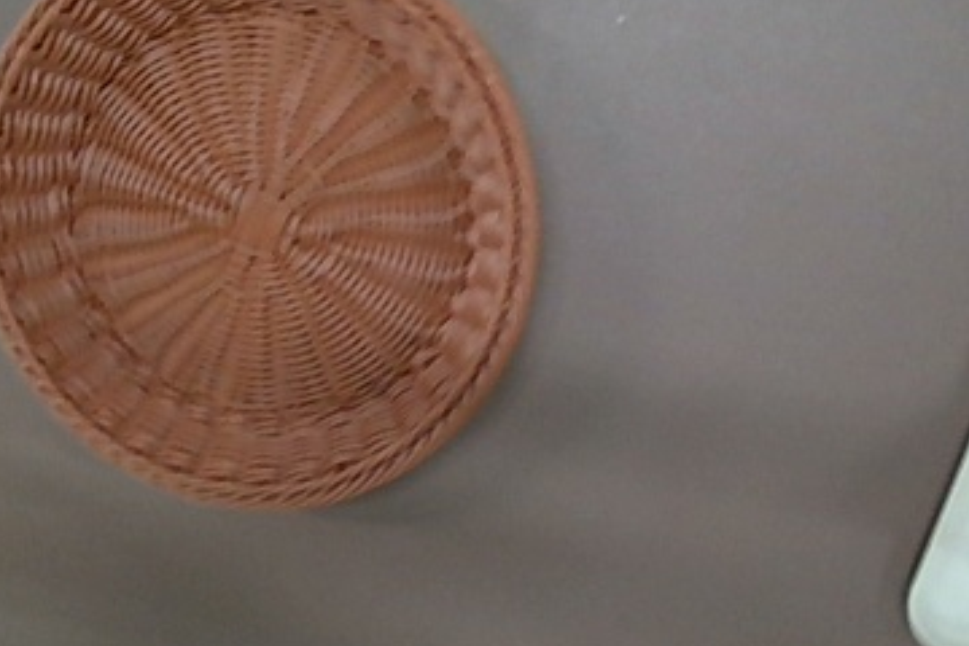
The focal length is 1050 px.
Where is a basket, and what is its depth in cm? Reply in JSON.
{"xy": [248, 205], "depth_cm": 55.5}
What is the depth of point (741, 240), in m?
0.549
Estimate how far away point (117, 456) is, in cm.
55.3
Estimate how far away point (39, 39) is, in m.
0.507
